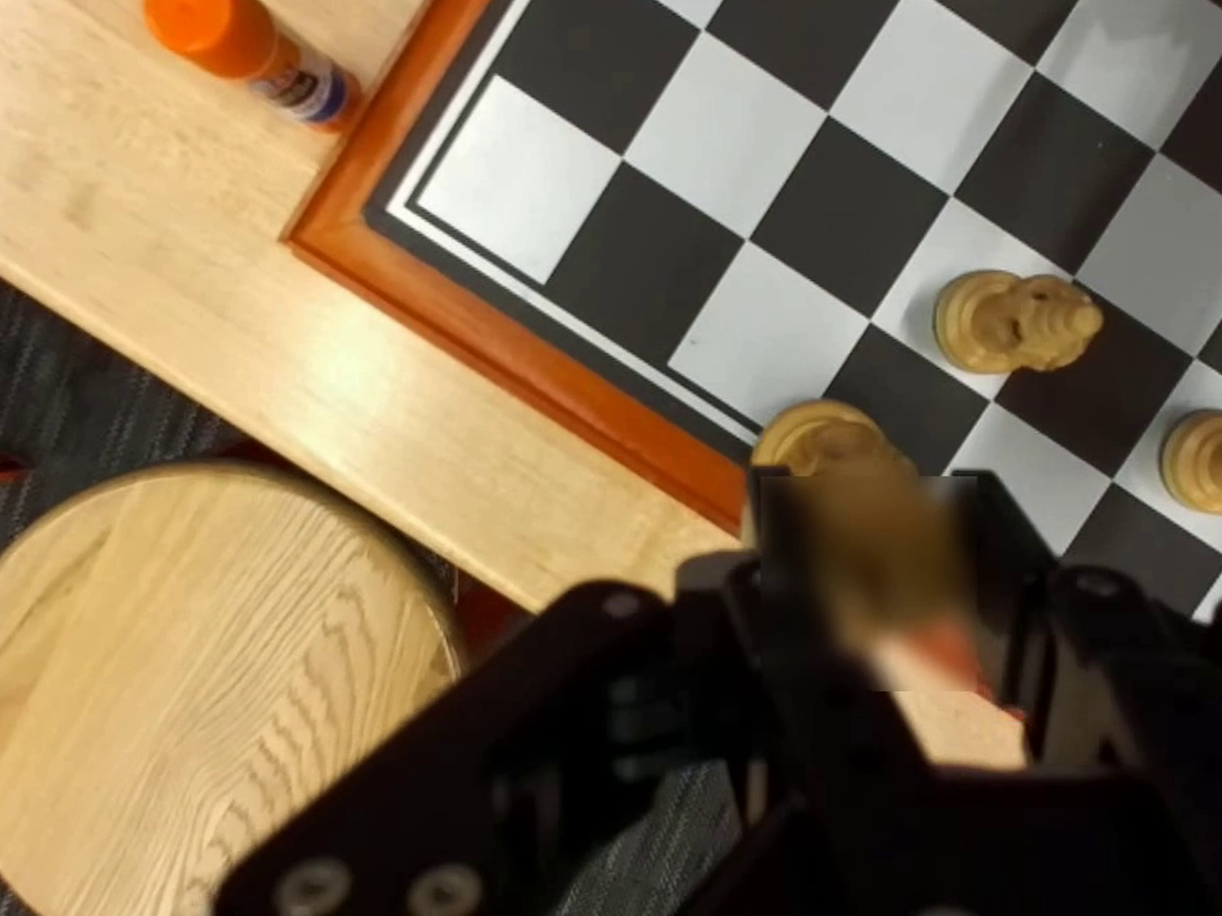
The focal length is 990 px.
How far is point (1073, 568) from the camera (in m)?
0.132
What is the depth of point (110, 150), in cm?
28.3
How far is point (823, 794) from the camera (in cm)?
8.2
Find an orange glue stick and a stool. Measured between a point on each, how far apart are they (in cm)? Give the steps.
Orange glue stick: pixel (214, 25), depth ≈ 20.3 cm
Stool: pixel (202, 647), depth ≈ 61.0 cm
Difference across the image ≈ 29.9 cm
Depth difference = 61.0 - 20.3 = 40.7 cm
Straight-line distance = √(difference across the image² + depth difference²) = √(29.9² + 40.7²) = 50.5 cm
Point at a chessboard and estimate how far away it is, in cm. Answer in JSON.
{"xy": [731, 135], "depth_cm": 26.3}
